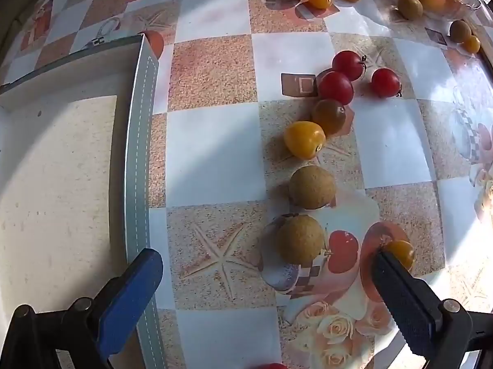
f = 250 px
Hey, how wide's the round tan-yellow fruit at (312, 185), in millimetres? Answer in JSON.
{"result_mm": 26}
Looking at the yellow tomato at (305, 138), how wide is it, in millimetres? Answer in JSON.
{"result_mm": 23}
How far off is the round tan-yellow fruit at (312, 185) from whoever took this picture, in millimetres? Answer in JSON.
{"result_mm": 133}
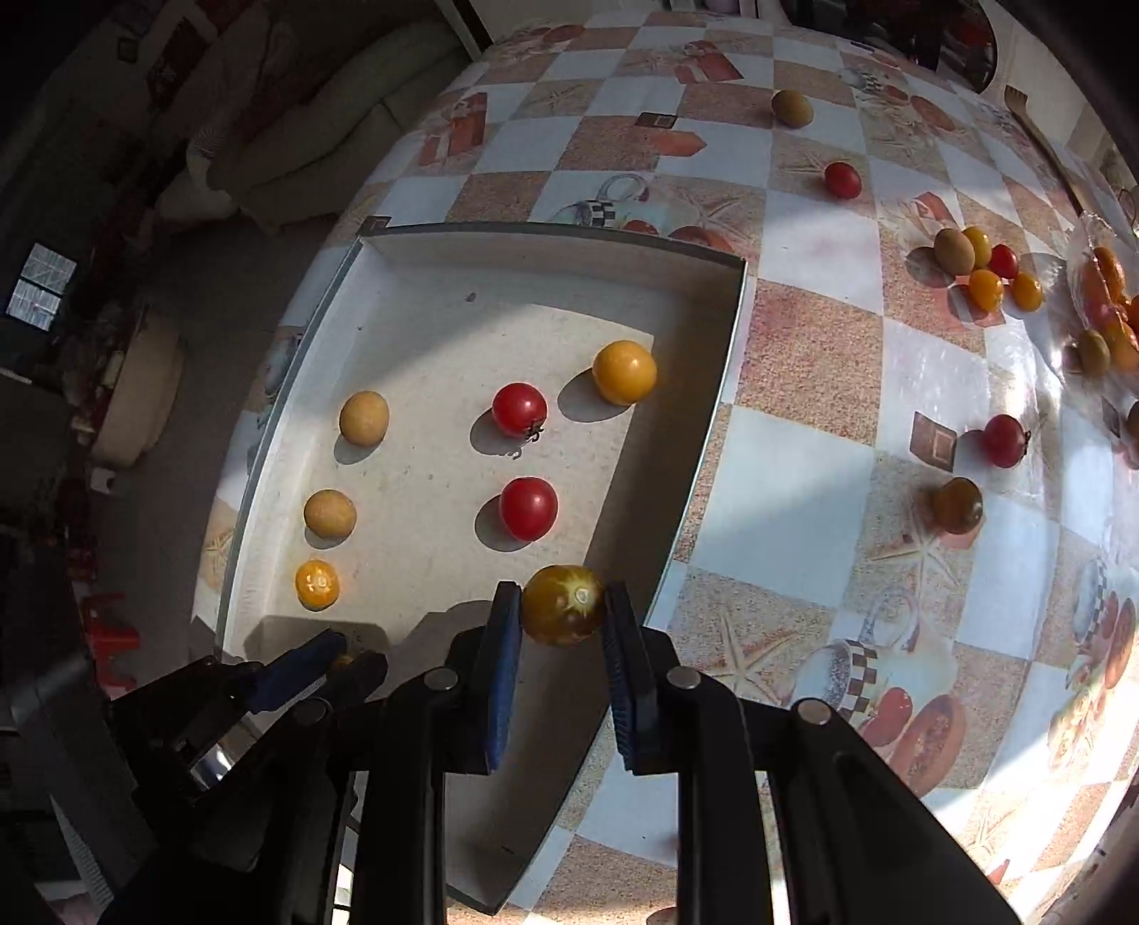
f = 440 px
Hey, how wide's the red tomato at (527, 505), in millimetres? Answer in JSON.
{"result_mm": 22}
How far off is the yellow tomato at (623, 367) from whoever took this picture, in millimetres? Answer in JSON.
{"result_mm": 157}
